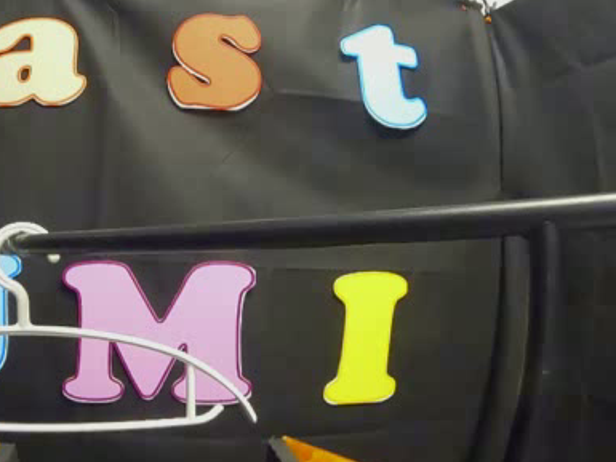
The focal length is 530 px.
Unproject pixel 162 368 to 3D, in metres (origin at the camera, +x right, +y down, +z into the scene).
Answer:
(-0.254, 0.290, 0.883)

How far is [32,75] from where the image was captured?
2.871ft

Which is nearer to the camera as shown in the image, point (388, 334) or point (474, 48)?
point (388, 334)

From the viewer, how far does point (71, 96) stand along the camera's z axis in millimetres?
900

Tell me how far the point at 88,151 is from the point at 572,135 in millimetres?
1128

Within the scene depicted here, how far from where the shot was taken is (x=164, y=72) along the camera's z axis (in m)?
0.981

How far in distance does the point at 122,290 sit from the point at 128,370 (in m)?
0.170

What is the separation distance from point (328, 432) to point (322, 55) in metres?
0.918

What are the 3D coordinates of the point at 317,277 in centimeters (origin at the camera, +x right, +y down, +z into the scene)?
(2.2, 10.3, 101.3)

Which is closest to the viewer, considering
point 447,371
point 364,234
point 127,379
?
point 364,234

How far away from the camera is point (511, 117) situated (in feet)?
4.170

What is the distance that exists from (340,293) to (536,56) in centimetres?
93.4

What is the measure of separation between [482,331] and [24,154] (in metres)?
1.061

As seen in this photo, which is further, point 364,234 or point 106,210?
point 106,210

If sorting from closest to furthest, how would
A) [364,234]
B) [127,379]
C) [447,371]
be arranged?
[364,234] → [127,379] → [447,371]

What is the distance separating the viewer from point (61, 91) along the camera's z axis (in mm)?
894

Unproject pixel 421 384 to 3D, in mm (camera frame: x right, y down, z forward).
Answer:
(263, 363, 1046)

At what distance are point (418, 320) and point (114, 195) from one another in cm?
68.6

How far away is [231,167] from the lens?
99.7 centimetres

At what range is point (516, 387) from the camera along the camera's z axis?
1.043 m

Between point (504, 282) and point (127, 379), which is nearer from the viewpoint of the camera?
point (127, 379)

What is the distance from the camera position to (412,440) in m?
1.026

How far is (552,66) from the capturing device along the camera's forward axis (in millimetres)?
1223
